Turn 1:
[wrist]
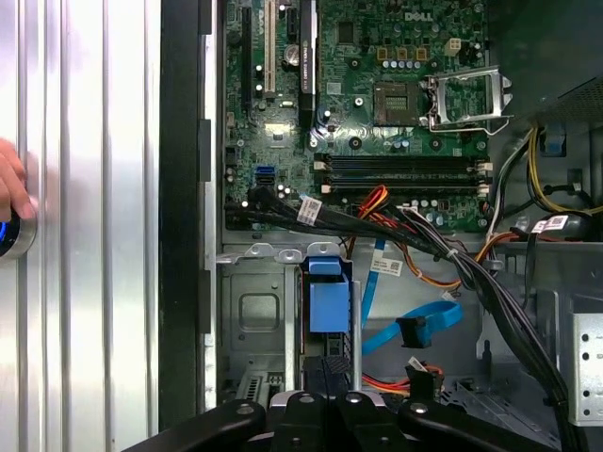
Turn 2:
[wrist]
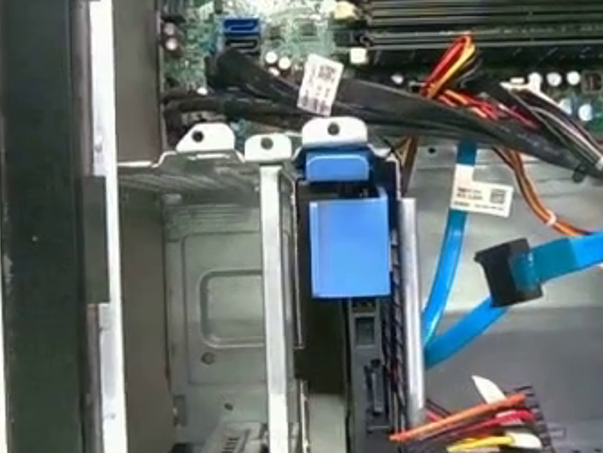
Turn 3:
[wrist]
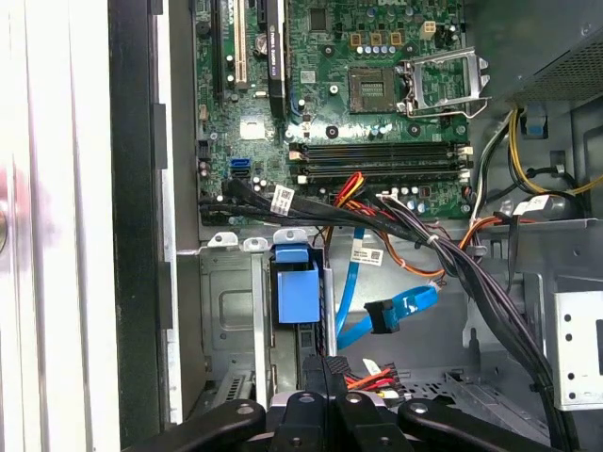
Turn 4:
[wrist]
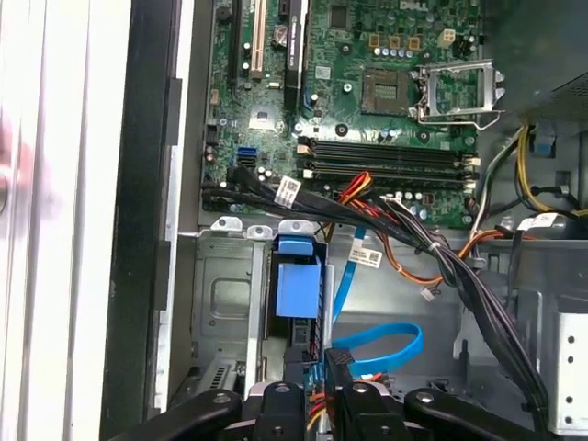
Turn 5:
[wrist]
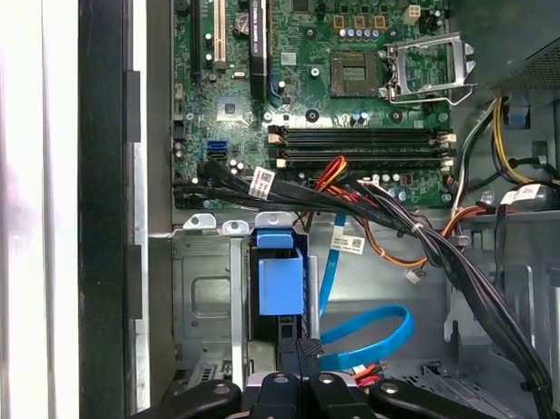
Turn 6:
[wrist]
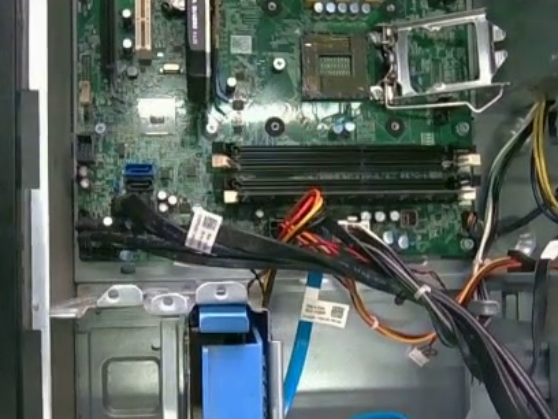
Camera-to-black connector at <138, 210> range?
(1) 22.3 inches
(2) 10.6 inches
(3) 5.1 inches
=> (2)
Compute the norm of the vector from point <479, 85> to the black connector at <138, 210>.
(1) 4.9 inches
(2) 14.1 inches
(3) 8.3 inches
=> (3)
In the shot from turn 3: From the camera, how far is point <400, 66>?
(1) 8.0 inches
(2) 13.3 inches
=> (2)
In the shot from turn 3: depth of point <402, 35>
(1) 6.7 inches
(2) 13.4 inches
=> (2)
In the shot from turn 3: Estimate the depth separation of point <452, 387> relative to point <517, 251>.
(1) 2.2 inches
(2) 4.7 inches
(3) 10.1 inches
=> (1)
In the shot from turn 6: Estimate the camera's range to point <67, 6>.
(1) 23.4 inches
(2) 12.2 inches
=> (2)
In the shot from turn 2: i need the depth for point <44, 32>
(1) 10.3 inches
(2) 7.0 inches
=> (2)
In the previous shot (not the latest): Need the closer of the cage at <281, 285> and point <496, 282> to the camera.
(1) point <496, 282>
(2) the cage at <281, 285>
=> (2)
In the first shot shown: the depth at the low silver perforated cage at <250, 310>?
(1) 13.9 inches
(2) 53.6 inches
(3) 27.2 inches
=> (1)
